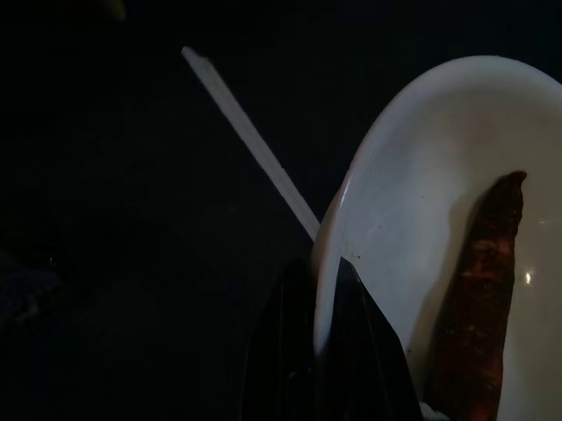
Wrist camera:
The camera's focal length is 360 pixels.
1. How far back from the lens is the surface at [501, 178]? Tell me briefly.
The depth of the surface at [501, 178] is 0.137 m.
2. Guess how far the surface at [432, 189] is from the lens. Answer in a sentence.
From the lens, the surface at [432, 189] is about 0.131 m away.
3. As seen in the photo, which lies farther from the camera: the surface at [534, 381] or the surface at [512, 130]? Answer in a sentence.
From the camera's viewpoint, the farther of the surface at [534, 381] and the surface at [512, 130] is the surface at [534, 381].
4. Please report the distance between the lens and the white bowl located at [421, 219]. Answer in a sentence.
The distance from the camera to the white bowl located at [421, 219] comes out to 0.132 m.
